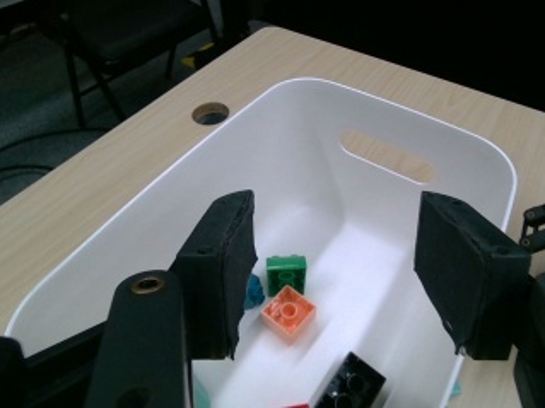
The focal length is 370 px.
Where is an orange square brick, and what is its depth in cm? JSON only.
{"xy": [287, 311], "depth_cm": 29.8}
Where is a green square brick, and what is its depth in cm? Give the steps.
Pixel: (286, 273)
Endpoints: (267, 275), (304, 275)
Size in pixels = 304 - 267 = 37 px
True size ~ 3.1 cm
Distance from the camera = focal length * true size / size in pixels = 370 * 3.1 / 37 = 31.0 cm
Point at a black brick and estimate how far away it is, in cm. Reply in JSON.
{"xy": [352, 384], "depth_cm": 25.9}
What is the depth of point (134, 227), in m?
0.215
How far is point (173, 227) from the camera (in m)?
0.246
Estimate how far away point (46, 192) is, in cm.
40.6
